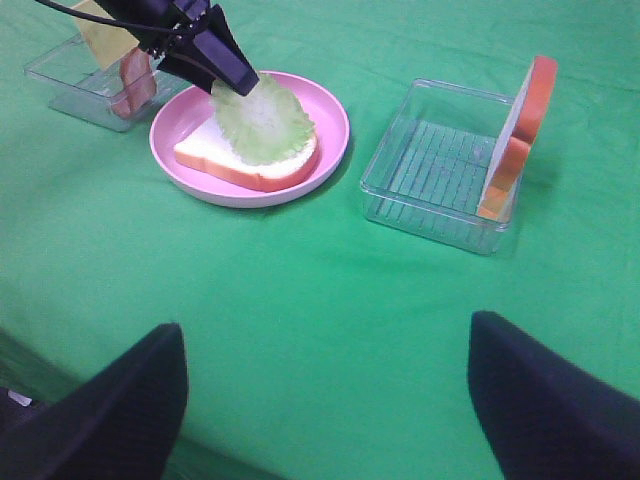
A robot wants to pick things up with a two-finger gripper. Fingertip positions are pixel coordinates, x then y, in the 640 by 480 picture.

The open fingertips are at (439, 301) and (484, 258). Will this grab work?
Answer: No

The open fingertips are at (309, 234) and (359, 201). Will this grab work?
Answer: No

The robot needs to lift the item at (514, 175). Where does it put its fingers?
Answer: [[365, 151], [404, 161]]

